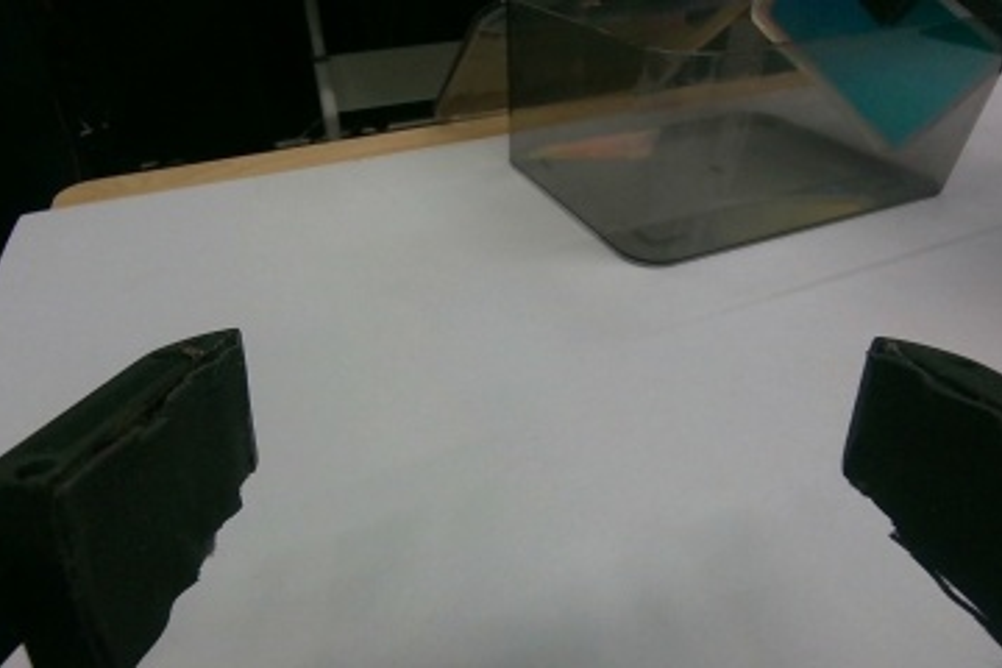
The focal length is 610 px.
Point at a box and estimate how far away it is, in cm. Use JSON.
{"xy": [725, 121], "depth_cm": 25.8}
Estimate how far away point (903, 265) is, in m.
0.295
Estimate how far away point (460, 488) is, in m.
0.195
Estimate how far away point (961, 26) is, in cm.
28.2
